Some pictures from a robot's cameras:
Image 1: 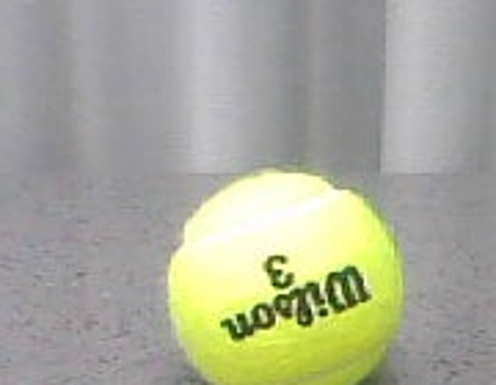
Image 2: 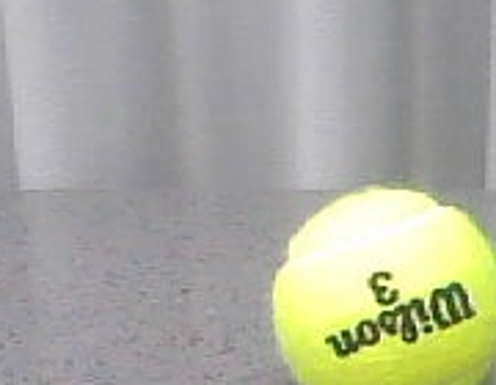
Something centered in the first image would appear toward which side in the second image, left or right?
right

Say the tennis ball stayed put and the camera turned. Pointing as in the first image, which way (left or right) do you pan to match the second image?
left

